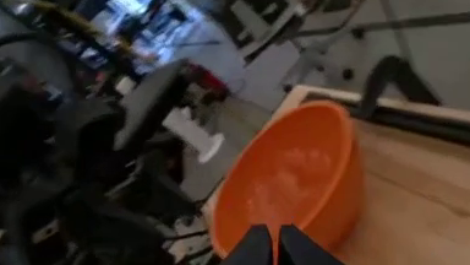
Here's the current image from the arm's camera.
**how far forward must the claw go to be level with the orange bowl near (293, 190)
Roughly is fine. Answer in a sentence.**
The forward distance from the fingertips along the approach axis to the orange bowl near (293, 190) is 15 inches.

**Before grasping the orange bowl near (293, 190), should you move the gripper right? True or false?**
True

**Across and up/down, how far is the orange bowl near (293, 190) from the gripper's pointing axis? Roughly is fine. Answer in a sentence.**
In the tool frame, pointing the fingers straight at the orange bowl near (293, 190) calls for a shift of 2 inches right and 6 inches down.

